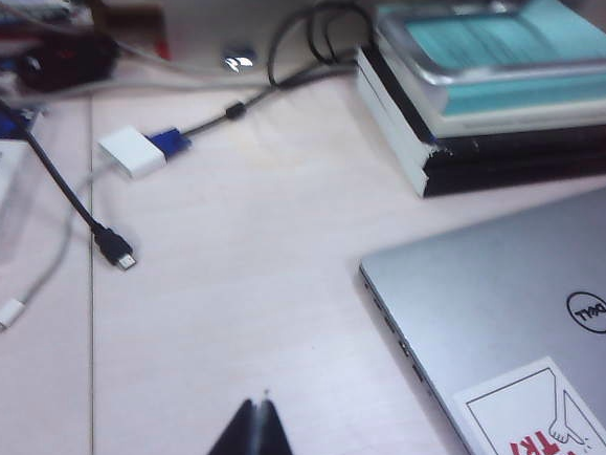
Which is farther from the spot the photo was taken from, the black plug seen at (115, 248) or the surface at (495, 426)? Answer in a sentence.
The black plug seen at (115, 248) is the more distant one.

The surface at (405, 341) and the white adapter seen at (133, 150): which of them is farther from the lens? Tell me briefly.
Farther: the white adapter seen at (133, 150)

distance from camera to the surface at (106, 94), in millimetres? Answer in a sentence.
It's 558 mm away.

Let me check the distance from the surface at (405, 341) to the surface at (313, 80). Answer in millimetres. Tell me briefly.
Close to 385 mm.

